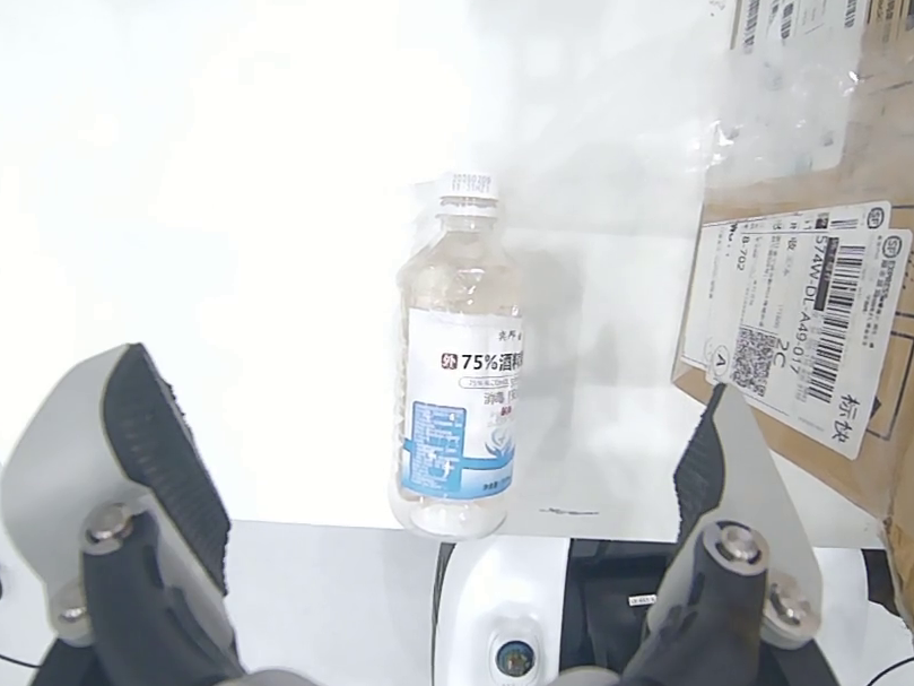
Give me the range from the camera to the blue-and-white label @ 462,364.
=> I'd say 25.0 cm.
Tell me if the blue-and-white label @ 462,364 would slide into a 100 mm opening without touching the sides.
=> Yep
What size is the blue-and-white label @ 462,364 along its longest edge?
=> About 8.9 cm.
